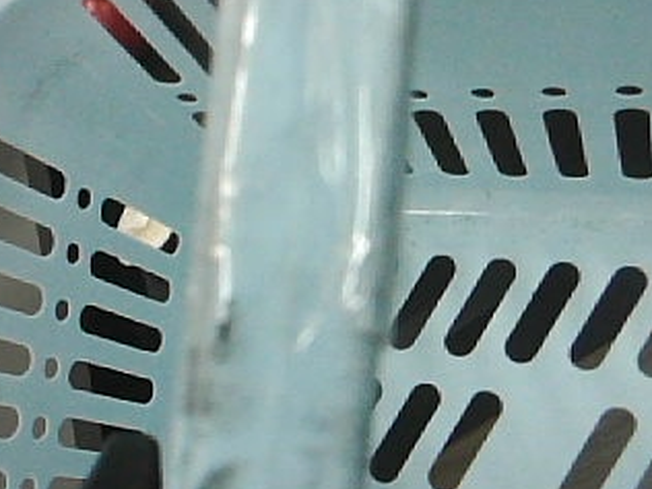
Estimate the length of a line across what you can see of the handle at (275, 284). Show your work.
True span ≈ 1.5 cm
Endpoints: (193, 275), (388, 297)
Apparent span = √((388 - 193)² + (297 - 275)²) = 196 px
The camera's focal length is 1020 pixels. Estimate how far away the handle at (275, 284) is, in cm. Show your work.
Depth = focal length · true span / apparent span = 1020 · 1.5 / 196 = 7.8 cm
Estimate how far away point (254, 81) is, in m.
0.08
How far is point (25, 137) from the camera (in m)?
0.27
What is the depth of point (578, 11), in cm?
21.5
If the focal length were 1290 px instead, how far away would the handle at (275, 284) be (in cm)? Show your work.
Depth = focal length · true span / apparent span = 1290 · 1.5 / 196 = 9.9 cm
